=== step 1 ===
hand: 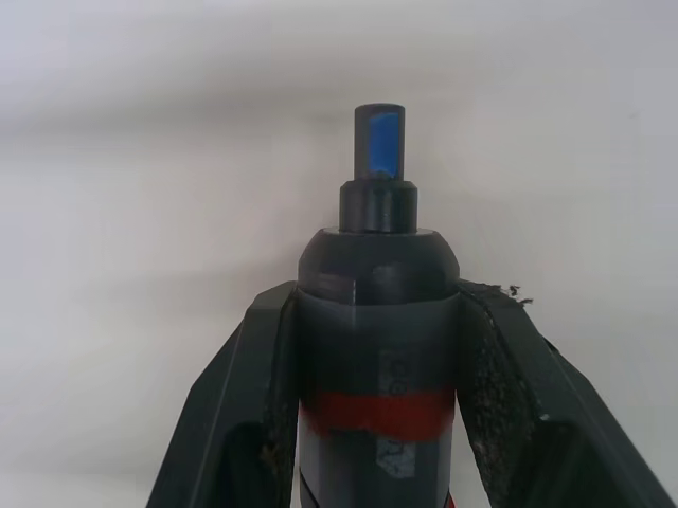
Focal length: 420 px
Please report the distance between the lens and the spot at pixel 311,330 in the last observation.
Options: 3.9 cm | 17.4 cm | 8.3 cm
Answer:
8.3 cm
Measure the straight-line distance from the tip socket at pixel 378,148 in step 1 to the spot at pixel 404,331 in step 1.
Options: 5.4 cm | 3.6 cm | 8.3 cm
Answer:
3.6 cm
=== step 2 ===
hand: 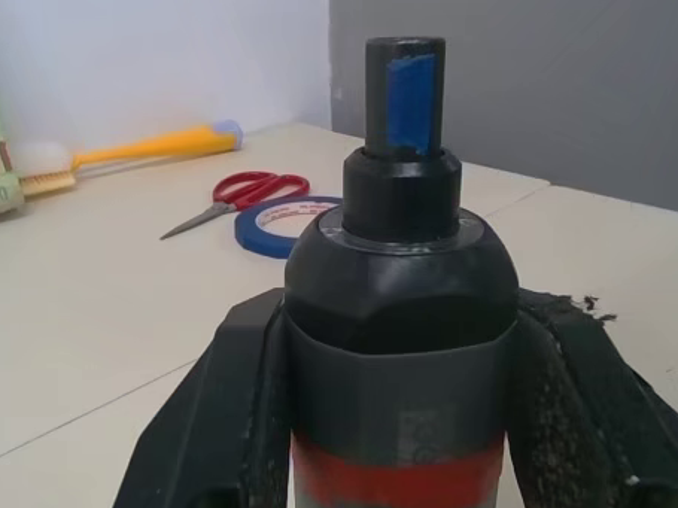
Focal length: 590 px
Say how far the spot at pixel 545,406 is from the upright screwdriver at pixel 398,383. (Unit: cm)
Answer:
1.9 cm.
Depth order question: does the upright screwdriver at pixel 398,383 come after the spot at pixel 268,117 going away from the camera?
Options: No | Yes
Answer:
No
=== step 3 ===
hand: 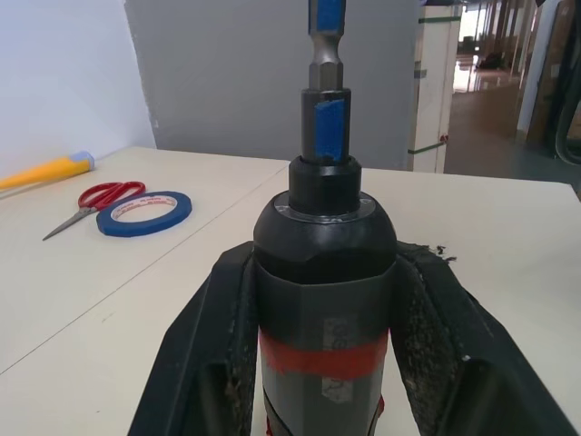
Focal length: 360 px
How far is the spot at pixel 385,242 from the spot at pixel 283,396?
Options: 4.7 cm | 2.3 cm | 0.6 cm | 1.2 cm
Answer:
4.7 cm
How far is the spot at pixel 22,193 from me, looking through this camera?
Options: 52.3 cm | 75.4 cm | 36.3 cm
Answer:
52.3 cm
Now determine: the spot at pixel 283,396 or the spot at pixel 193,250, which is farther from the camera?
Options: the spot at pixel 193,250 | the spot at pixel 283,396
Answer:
the spot at pixel 193,250
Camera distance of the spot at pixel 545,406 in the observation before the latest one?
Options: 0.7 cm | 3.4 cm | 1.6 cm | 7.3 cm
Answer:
7.3 cm
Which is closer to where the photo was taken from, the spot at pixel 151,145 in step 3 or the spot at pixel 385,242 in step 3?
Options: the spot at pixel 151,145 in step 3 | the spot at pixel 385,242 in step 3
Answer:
the spot at pixel 385,242 in step 3
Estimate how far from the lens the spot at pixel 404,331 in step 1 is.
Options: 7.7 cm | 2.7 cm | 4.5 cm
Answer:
7.7 cm
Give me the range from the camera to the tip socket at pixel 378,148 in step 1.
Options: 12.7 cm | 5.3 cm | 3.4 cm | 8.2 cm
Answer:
8.2 cm
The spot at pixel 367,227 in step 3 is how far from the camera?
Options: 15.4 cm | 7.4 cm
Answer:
7.4 cm
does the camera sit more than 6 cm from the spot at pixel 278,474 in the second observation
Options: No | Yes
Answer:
Yes
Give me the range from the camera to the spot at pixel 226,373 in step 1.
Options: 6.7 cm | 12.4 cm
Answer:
6.7 cm
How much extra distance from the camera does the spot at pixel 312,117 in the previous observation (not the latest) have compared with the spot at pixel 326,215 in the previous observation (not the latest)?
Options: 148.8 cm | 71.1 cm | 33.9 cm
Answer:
71.1 cm
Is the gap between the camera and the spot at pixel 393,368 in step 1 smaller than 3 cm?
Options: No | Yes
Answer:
No
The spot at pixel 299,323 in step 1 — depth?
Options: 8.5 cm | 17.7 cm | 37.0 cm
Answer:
8.5 cm
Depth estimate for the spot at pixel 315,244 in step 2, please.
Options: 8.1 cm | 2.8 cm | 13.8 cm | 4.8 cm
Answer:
8.1 cm
